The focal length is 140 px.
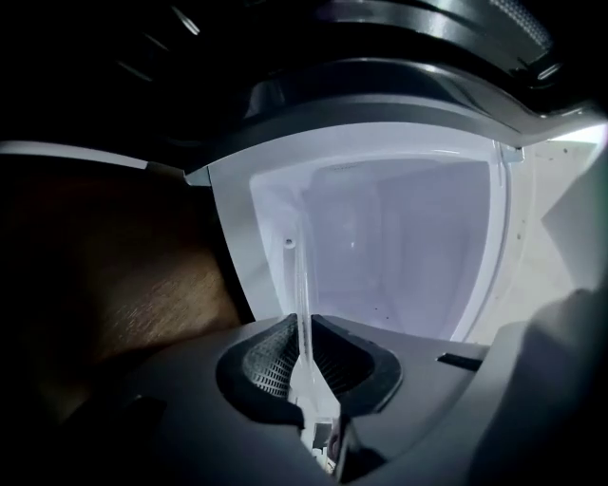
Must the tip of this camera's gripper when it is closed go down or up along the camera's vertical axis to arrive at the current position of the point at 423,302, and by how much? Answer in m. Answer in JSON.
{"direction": "down", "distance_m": 0.044}

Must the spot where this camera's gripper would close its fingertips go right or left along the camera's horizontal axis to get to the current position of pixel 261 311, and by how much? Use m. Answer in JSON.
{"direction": "left", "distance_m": 0.044}

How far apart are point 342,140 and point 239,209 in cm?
7.4

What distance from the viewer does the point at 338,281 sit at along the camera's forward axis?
1.266ft

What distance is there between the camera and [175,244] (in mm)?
73

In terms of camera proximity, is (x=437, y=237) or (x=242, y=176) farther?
(x=437, y=237)

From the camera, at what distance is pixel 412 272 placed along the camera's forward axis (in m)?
0.23

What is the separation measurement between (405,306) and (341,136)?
1.042 ft

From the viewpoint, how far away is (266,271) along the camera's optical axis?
9.9 cm

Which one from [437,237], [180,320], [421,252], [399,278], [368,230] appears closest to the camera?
[180,320]

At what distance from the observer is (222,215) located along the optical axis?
91mm

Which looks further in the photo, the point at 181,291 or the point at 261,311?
the point at 261,311

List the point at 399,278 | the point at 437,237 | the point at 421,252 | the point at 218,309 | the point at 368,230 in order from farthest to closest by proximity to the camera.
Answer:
the point at 368,230, the point at 399,278, the point at 421,252, the point at 437,237, the point at 218,309

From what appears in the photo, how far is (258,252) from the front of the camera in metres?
0.10

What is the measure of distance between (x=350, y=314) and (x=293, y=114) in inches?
13.73

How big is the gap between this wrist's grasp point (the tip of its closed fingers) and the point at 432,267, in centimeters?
19.8

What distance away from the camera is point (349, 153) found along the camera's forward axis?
0.07 m

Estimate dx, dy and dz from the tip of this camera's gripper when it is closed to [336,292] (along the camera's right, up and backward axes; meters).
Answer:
(0.084, -0.079, -0.276)

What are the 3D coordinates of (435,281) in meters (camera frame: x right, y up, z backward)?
(0.197, -0.054, -0.168)

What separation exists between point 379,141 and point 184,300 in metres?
0.15

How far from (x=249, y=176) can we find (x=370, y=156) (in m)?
0.07

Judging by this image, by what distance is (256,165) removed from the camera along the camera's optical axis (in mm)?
77

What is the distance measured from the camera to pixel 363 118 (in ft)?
0.16

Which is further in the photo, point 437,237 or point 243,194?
point 437,237

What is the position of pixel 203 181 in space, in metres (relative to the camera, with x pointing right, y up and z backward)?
(-0.067, 0.043, -0.080)

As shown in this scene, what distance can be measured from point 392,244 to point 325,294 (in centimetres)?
21.9

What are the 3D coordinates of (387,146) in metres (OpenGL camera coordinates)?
(0.046, 0.055, -0.064)
